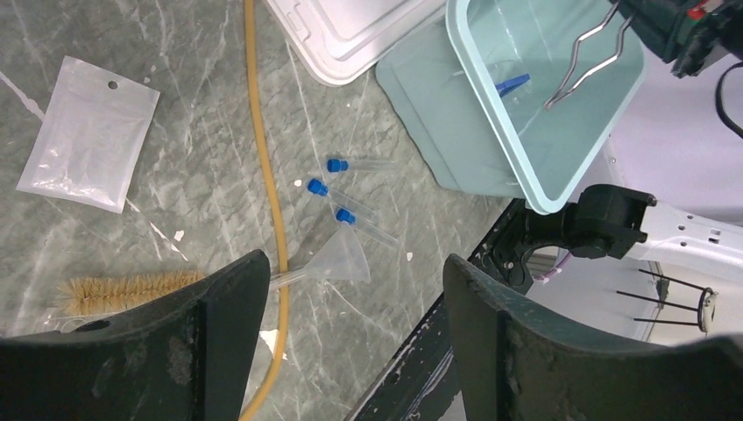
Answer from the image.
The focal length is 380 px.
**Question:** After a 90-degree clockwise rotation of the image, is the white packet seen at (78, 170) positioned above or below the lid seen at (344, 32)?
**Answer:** above

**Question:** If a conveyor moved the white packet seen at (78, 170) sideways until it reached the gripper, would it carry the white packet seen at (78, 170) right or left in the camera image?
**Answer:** right

